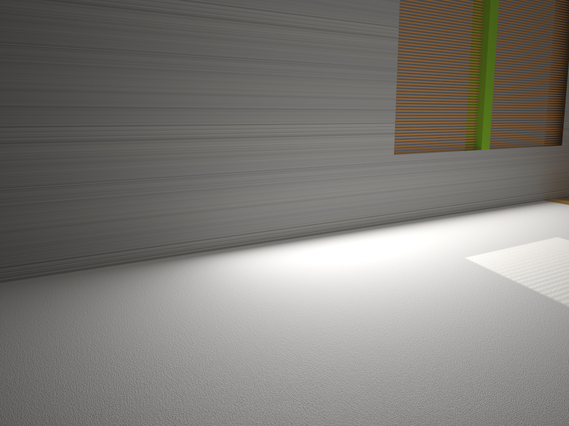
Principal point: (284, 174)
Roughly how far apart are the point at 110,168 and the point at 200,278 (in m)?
0.96

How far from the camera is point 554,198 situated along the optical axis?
6.12 m

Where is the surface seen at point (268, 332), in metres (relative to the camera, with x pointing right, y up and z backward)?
(-0.08, -0.78, -2.40)

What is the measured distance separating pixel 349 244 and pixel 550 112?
143 inches

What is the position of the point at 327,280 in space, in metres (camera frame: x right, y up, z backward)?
(0.27, -0.68, -3.13)

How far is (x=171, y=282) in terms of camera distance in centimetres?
309

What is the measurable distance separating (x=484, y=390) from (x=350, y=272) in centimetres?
143

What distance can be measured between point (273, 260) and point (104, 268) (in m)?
1.16

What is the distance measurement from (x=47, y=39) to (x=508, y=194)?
4913 mm

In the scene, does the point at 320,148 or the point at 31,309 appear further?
the point at 320,148

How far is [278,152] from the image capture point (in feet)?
13.0

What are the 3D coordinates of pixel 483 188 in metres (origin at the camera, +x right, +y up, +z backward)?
(2.17, -0.16, -5.37)

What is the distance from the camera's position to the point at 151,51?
3355mm

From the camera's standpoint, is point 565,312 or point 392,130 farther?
point 392,130

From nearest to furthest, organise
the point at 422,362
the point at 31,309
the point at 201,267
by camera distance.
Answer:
1. the point at 422,362
2. the point at 31,309
3. the point at 201,267

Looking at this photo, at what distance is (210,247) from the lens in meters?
3.76

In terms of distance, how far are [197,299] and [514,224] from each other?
3335mm

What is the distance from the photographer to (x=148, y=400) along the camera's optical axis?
1.84m

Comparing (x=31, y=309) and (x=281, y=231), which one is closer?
(x=31, y=309)

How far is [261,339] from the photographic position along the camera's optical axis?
2.33 metres

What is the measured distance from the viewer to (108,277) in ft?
10.4

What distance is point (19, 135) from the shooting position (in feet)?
9.85

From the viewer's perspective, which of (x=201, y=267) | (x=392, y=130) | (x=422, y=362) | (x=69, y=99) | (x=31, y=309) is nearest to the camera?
(x=422, y=362)
